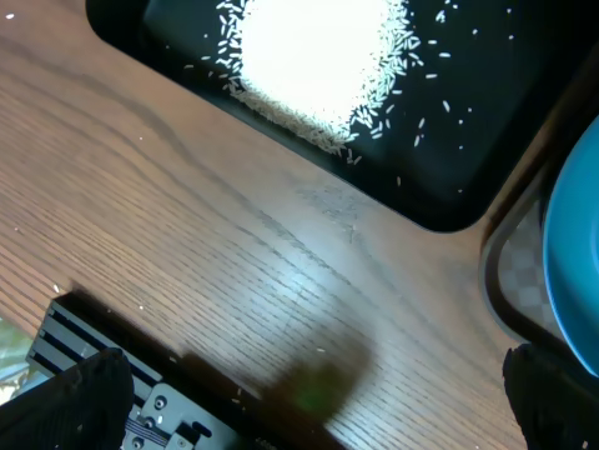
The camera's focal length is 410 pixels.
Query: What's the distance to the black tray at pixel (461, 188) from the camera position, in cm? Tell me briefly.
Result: 24.9 cm from the camera.
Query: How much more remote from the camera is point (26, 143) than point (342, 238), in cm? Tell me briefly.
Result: Estimated 4.8 cm.
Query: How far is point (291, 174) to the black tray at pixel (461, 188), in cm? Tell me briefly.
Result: Around 11.0 cm, point to point.
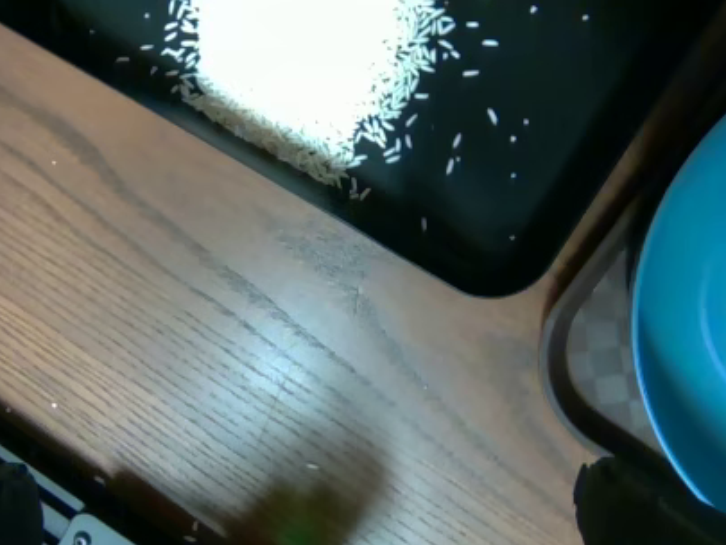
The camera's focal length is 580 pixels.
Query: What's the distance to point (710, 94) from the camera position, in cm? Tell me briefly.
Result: 25.3 cm from the camera.
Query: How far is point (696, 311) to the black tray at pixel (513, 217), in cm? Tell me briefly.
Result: Around 8.4 cm, point to point.
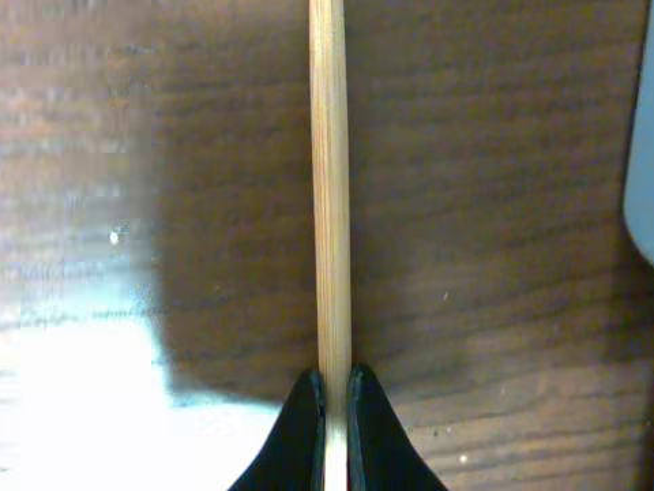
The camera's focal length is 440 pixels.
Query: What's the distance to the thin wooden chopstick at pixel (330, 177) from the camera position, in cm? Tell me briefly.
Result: 8.7 cm from the camera.
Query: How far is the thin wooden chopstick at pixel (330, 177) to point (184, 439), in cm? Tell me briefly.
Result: Around 6.6 cm, point to point.
